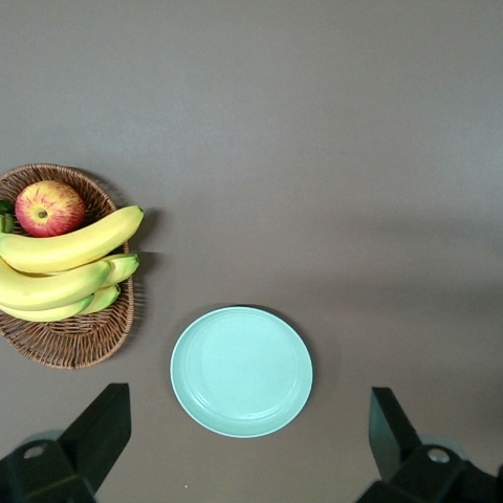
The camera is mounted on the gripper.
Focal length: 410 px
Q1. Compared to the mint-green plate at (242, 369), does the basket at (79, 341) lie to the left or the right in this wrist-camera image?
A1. left

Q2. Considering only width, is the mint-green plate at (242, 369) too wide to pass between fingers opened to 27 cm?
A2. nope

